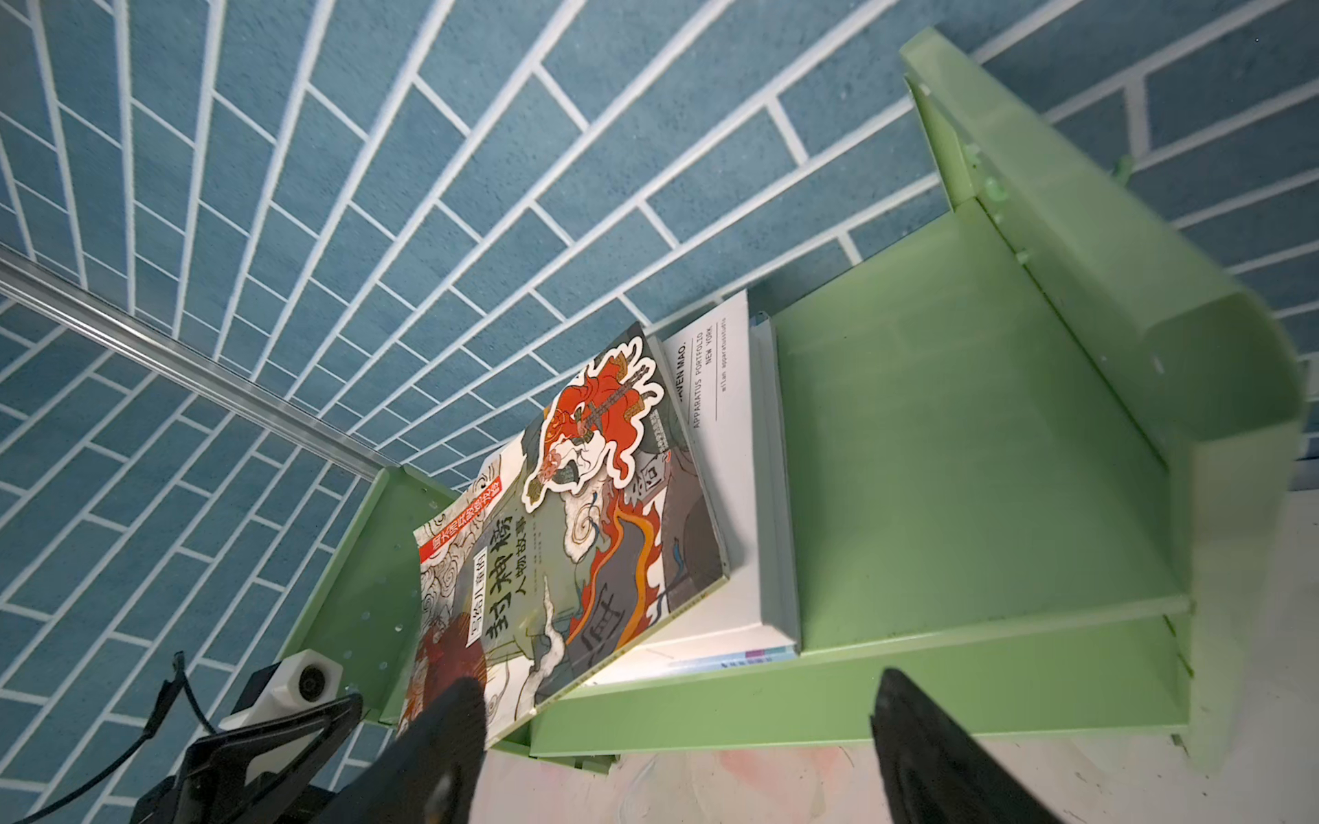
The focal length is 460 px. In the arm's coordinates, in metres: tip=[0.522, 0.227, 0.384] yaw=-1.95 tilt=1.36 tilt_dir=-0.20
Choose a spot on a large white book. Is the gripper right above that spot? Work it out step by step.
Large white book: at (735, 499)
Where the gripper would land: (858, 787)
Offset right in the image ≈ -0.010 m
Offset up in the image ≈ 0.087 m
Image right, in the arm's axes = (cos(yaw), sin(yaw)) = (cos(-1.95), sin(-1.95)) = (-0.370, -0.929)
Image up, in the arm's axes = (-sin(yaw), cos(yaw)) = (0.929, -0.370)
Move = offset right · image right + offset up · image up = -0.010 · (-0.370, -0.929) + 0.087 · (0.929, -0.370) = (0.085, -0.023) m
Target = tip + move = (0.522, 0.227) + (0.085, -0.023) = (0.607, 0.204) m
Distance to move = √(0.085² + (-0.023)²) = 0.088 m
Lined up (within 0.02 m)? 0.088 ≥ 0.02, so no
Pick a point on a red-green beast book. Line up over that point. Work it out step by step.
Red-green beast book: at (585, 513)
Where the gripper would land: (858, 787)
Offset right in the image ≈ -0.096 m
Offset up in the image ≈ 0.117 m
Image right, in the arm's axes = (cos(yaw), sin(yaw)) = (cos(-1.95), sin(-1.95)) = (-0.370, -0.929)
Image up, in the arm's axes = (-sin(yaw), cos(yaw)) = (0.929, -0.370)
Move = offset right · image right + offset up · image up = -0.096 · (-0.370, -0.929) + 0.117 · (0.929, -0.370) = (0.144, 0.046) m
Target = tip + move = (0.522, 0.227) + (0.144, 0.046) = (0.666, 0.273) m
Distance to move = √(0.144² + 0.046²) = 0.151 m
Lined up before moving (within 0.02 m)? 0.151 ≥ 0.02, so no
